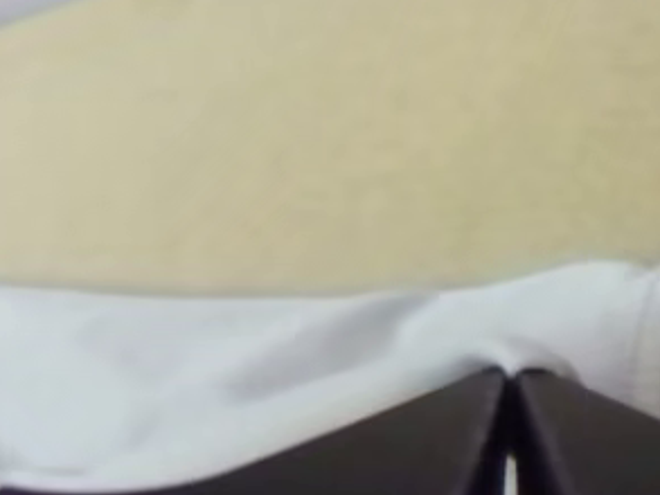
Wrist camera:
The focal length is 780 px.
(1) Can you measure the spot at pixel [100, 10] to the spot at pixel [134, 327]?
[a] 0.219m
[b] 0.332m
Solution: [a] 0.219m
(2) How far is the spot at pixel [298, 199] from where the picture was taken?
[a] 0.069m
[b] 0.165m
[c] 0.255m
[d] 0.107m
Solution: [c] 0.255m
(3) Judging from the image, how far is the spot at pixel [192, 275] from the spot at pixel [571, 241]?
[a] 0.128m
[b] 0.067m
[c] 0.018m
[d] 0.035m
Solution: [a] 0.128m
